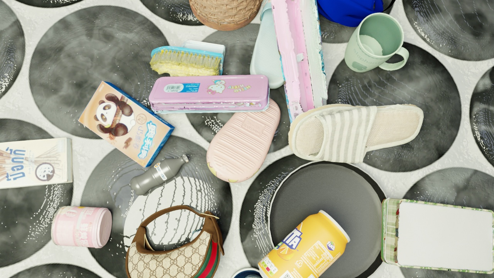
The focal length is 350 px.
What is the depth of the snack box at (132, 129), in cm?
64.0
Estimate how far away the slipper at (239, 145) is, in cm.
63.9
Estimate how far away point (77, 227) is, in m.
0.567
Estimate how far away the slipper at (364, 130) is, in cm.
62.4
